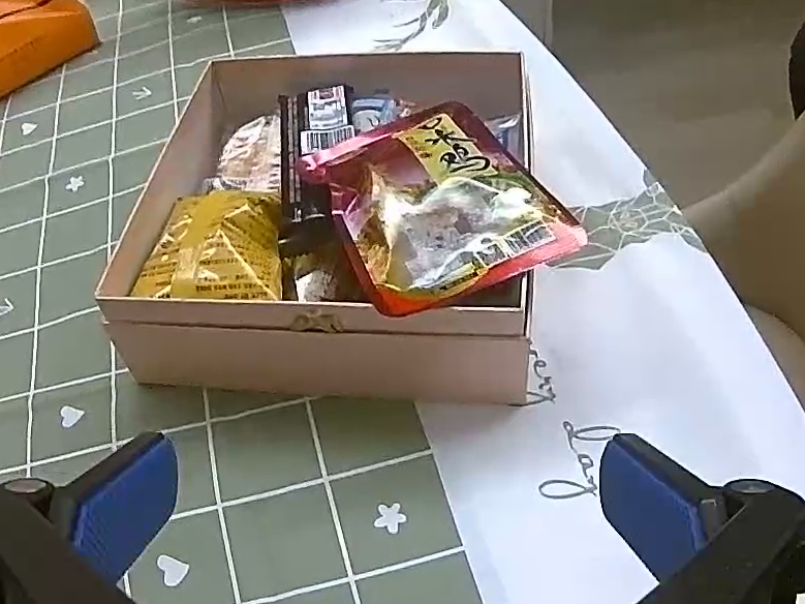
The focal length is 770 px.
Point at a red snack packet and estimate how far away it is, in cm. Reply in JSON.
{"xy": [438, 209], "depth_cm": 34.9}
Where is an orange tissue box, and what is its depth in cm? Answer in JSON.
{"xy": [4, 43], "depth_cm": 58.5}
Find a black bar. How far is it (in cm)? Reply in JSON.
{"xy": [309, 162], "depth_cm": 39.2}
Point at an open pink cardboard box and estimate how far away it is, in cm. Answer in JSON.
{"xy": [324, 355], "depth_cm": 34.9}
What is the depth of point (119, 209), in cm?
49.0
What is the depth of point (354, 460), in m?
0.35
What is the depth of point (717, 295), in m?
0.38
